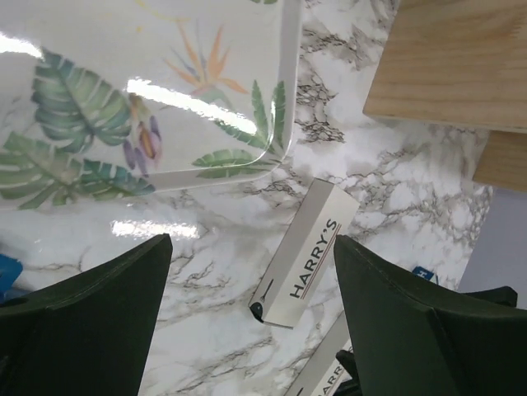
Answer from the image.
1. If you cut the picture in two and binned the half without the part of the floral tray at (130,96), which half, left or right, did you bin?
Right.
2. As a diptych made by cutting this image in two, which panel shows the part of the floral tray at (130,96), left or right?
Left.
